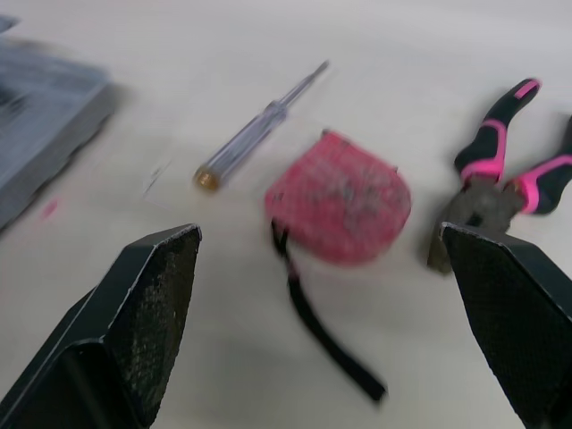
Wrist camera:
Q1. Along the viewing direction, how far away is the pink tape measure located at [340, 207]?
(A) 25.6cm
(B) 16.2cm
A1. (B) 16.2cm

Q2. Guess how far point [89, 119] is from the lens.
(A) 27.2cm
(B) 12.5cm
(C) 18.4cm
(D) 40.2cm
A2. (C) 18.4cm

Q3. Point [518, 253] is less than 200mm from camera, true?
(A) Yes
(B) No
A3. (A) Yes

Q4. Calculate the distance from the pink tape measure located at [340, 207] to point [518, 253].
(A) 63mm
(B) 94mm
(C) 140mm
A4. (B) 94mm

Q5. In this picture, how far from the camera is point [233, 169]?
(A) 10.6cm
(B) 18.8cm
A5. (B) 18.8cm

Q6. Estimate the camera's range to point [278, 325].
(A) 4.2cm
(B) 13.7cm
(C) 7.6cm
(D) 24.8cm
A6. (B) 13.7cm

